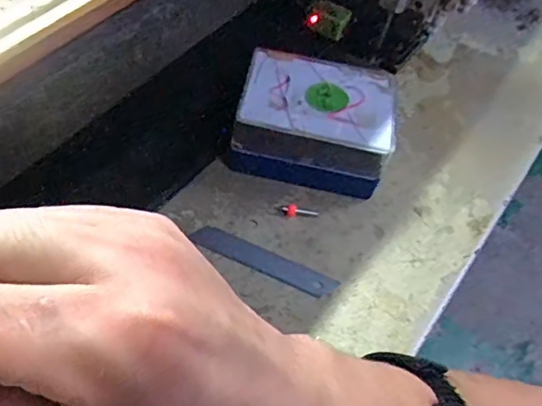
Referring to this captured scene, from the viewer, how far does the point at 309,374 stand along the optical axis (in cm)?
18.7

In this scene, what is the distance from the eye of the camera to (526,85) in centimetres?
51.1

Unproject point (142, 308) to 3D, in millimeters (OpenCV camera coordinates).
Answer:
(-31, 26, 128)

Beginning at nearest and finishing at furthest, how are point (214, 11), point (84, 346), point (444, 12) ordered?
point (84, 346)
point (214, 11)
point (444, 12)

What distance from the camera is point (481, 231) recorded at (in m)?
0.409

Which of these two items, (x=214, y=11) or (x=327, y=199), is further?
(x=327, y=199)

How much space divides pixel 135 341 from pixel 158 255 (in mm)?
30

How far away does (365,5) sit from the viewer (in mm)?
426

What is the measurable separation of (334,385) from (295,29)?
31.2cm

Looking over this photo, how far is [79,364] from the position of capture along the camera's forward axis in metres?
0.120

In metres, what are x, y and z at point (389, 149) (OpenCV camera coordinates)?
(0.076, -0.035, 0.367)

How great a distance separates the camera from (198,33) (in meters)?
0.281

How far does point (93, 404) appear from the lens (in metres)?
0.121

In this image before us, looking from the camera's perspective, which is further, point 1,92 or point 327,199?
point 327,199

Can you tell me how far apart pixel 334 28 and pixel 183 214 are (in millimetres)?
191

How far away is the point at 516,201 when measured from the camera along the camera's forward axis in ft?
4.230

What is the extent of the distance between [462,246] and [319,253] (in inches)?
4.04

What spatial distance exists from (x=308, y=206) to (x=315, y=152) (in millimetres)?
42

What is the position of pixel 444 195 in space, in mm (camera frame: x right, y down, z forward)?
(126, -5, 420)

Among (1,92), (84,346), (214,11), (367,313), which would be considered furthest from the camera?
(367,313)

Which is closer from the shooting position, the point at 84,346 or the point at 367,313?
the point at 84,346

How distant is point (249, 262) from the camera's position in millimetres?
359

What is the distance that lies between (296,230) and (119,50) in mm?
189
